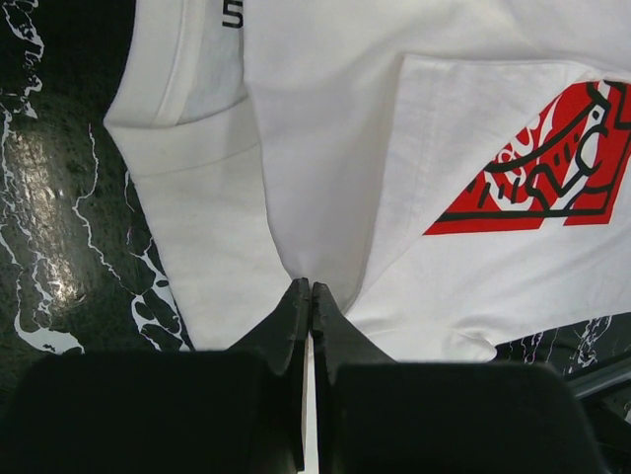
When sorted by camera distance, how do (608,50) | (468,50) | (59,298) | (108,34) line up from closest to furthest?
(108,34)
(59,298)
(468,50)
(608,50)

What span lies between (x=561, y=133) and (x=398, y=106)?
173 millimetres

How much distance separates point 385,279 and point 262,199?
0.11 metres

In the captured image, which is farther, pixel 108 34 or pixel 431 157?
pixel 431 157

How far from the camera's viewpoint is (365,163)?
0.769 ft

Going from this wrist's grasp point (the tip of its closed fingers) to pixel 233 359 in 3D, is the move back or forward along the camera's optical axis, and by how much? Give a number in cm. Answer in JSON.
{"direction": "back", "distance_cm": 11.5}

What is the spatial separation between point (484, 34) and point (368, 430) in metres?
0.28

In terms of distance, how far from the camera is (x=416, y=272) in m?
0.30

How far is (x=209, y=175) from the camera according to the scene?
0.21m

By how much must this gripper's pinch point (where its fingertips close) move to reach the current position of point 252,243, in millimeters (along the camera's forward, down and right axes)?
(85, -18, -37)

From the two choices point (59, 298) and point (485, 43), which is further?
point (485, 43)

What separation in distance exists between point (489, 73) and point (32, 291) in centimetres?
29.5

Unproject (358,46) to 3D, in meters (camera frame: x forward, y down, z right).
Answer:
(0.214, -0.108, 0.023)

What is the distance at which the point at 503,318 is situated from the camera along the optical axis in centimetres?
36.0

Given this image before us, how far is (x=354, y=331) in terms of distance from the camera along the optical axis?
0.09 meters

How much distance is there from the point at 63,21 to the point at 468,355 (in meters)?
0.36

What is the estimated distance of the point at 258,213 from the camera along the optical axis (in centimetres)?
22.9

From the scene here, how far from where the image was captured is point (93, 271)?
203 mm

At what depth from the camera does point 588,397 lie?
0.49 metres

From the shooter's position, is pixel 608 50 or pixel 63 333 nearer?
pixel 63 333

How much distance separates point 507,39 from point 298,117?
153 mm

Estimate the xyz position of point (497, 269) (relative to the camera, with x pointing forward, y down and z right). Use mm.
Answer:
(333, 25, 157)

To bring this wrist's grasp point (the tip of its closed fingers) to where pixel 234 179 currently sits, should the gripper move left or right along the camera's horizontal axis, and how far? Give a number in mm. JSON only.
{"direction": "left", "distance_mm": 45}

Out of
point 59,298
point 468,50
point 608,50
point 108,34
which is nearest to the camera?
point 108,34

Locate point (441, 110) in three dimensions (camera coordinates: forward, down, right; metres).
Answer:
(0.240, -0.082, 0.078)

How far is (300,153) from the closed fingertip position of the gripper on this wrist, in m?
0.10

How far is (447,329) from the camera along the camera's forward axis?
33.0 cm
